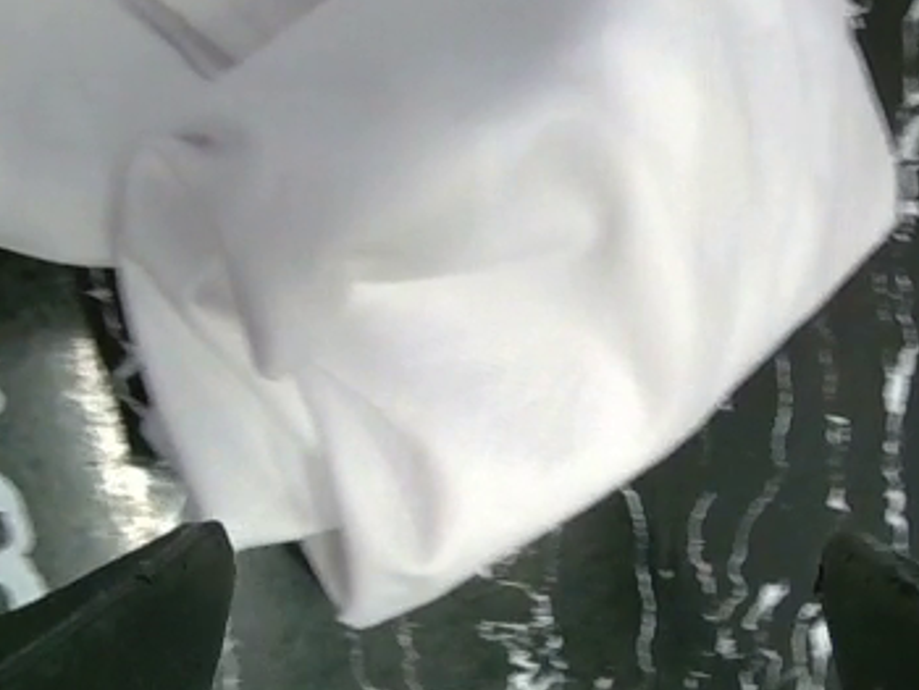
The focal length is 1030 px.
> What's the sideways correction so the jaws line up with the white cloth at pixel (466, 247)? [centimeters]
left 1.4 cm
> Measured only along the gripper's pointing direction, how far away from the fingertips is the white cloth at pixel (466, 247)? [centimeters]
7.9 cm
